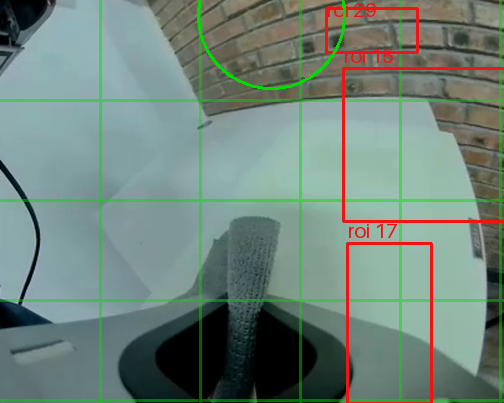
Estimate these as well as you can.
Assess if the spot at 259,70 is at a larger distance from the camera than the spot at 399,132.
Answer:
yes
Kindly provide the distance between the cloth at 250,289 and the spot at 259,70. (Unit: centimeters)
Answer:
around 63.3 cm
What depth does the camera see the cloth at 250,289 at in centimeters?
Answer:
around 9.2 cm
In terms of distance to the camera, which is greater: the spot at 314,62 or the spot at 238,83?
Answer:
the spot at 238,83
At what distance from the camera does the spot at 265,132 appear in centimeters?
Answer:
around 46.3 cm
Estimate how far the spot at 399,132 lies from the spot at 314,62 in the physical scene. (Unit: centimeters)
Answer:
around 30.2 cm
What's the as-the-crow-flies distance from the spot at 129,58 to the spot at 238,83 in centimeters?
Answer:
around 42.1 cm
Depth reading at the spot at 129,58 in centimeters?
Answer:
around 50.1 cm
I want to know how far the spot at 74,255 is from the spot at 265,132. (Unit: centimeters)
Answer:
around 74.0 cm
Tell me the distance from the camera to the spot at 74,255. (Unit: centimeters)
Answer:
around 47.8 cm
